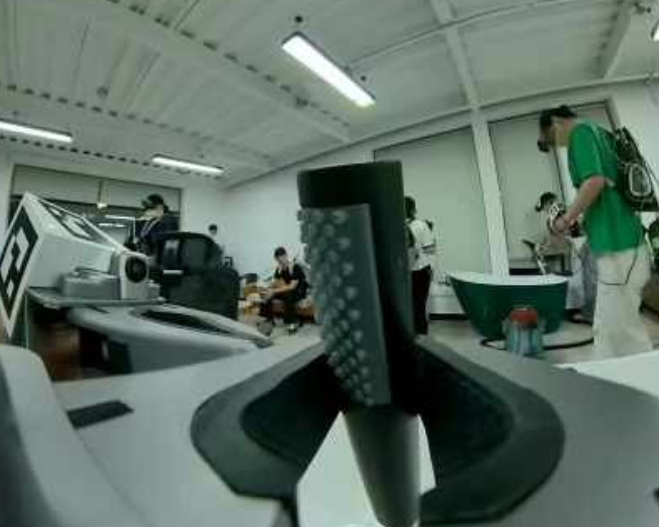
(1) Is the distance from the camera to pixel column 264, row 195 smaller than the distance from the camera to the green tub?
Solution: No
